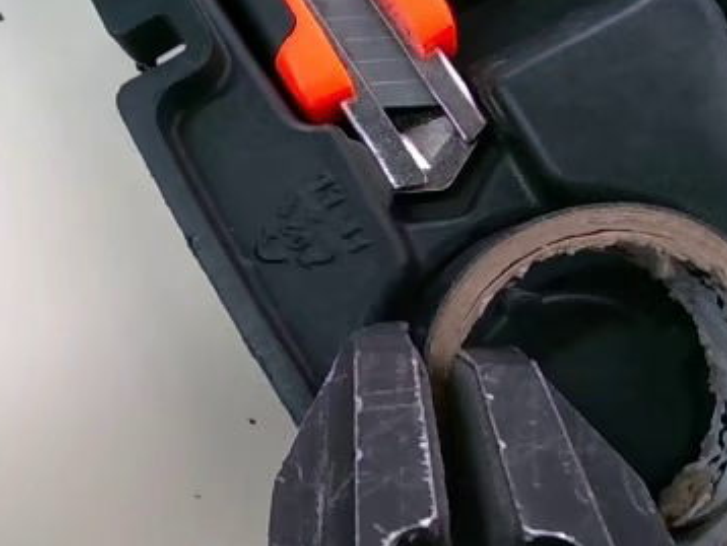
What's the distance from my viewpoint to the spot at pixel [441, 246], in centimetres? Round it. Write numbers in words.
eleven centimetres
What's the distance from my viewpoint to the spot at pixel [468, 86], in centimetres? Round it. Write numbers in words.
twelve centimetres
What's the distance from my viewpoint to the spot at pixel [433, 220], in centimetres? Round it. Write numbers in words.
twelve centimetres
